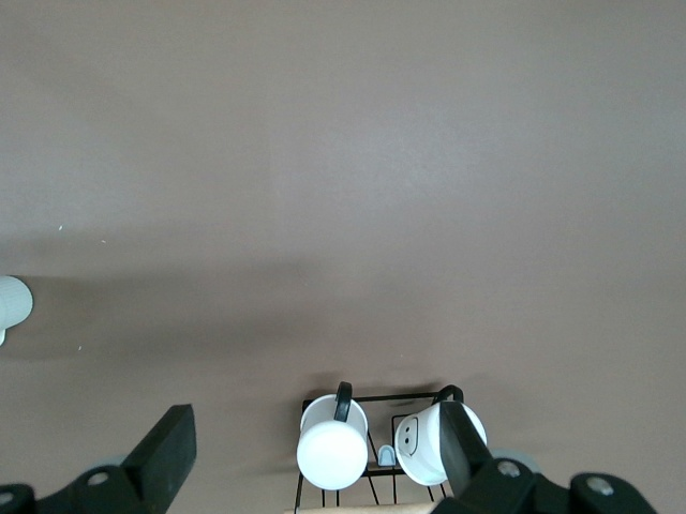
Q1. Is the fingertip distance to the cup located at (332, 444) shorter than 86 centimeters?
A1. yes

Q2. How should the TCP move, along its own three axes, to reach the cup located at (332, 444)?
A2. left 0.2 centimeters, down 20.1 centimeters, forward 31.1 centimeters

